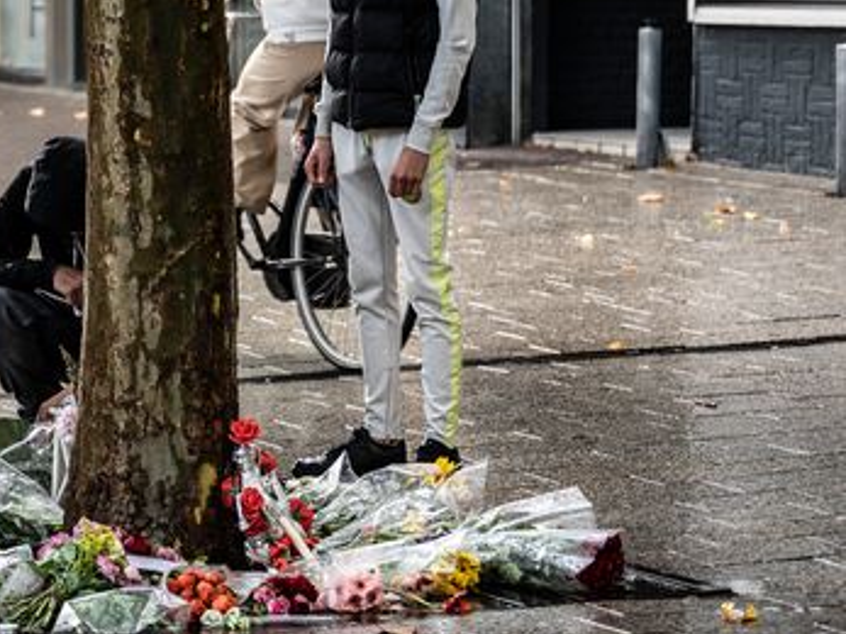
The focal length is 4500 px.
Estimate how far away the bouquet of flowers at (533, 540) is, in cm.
1036.0
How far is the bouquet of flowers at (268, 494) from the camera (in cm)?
1051.4
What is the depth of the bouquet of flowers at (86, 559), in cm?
1000.8
